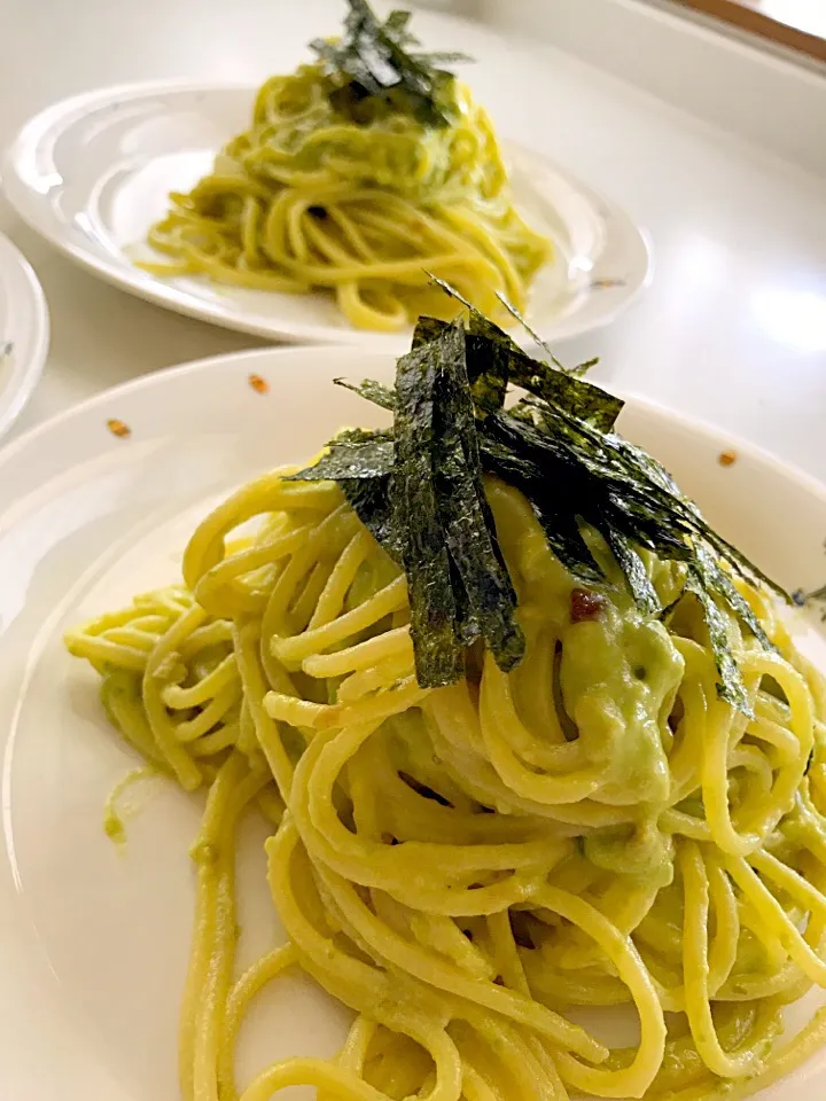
Measured from the camera, the toasted seaweed strip located at x=534, y=461 is 26.4 centimeters away.
The photo places the creamy pale yellow noodle located at x=357, y=209 at a depth of 44.0 centimeters.
